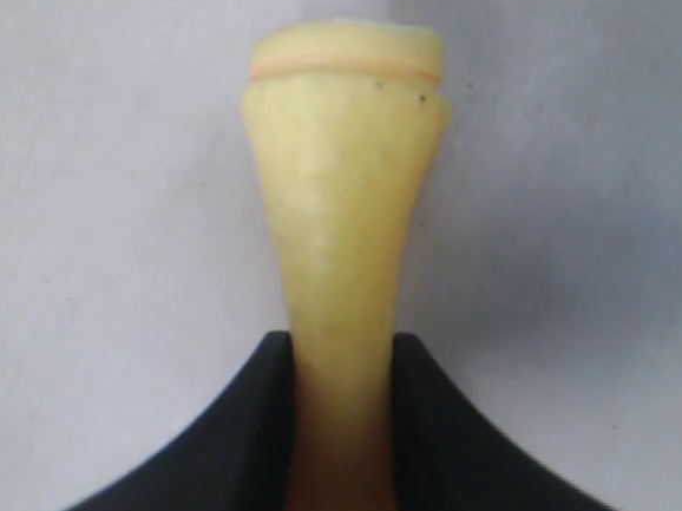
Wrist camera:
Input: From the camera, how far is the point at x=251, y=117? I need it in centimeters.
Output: 10.4 cm.
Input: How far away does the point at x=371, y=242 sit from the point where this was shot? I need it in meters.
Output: 0.100 m.
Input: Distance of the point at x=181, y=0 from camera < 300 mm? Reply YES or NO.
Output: YES.
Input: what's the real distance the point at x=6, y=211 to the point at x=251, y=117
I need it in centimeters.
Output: 8.3 cm.
